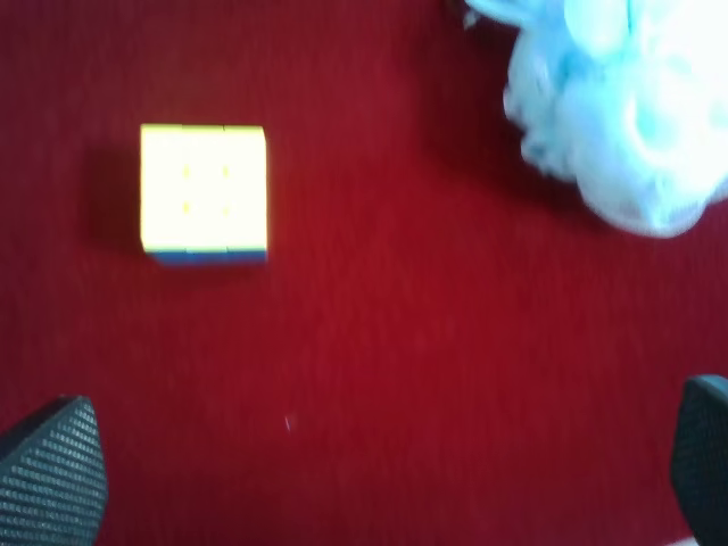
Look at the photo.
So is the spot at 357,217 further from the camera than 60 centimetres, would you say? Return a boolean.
false

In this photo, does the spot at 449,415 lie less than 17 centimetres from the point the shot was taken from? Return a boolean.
false

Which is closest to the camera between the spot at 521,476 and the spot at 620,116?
spot at 620,116

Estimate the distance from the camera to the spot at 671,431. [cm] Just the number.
40.5

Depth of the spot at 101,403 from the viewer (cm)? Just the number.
35.2

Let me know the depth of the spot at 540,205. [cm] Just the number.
40.6

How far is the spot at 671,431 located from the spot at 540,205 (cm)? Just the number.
15.1

